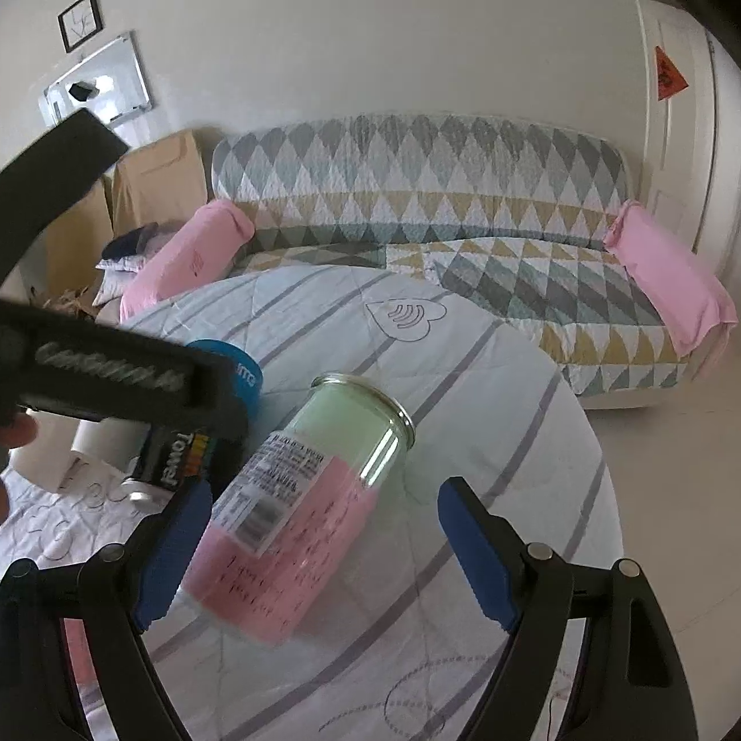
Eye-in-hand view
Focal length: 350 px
Suppose one were moved onto the camera's line of sight to the other, both keeping their distances. Which of the pink roll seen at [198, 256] or the jar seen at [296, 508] would be blocked?
The pink roll.
To centre the pink roll in view, should the wrist camera pan left or right?
Left.
With 12 o'clock as straight ahead, which is closer to the direction of the pink roll for a viewer at the camera looking where it looks: 3 o'clock or 9 o'clock?
9 o'clock.
